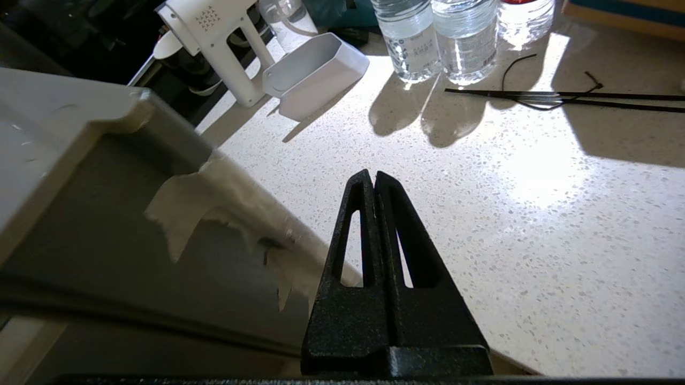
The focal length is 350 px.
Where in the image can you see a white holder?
(315, 74)

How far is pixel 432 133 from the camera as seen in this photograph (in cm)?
44.0

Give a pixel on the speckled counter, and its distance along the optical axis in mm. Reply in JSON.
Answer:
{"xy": [481, 214], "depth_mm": 366}

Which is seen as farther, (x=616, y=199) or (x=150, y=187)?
(x=616, y=199)

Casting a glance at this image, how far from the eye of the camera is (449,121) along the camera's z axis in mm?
439

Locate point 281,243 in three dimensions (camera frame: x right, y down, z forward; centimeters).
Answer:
(-2.8, 2.4, 16.0)

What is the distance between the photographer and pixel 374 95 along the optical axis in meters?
0.512

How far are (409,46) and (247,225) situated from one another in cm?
37.9

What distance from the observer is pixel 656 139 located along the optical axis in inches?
13.30

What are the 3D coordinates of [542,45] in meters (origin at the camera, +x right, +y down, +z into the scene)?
(0.255, -0.187, 0.437)

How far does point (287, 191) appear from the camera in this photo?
48.2 cm

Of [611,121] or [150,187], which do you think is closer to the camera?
[150,187]

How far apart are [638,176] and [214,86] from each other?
0.679 meters

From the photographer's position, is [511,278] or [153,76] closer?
[511,278]

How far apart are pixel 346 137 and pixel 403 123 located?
8.2 centimetres

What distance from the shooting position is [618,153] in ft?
1.132

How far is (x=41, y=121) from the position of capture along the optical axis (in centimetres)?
10.3

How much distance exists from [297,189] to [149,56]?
55.7 cm

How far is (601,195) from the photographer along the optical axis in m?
0.332
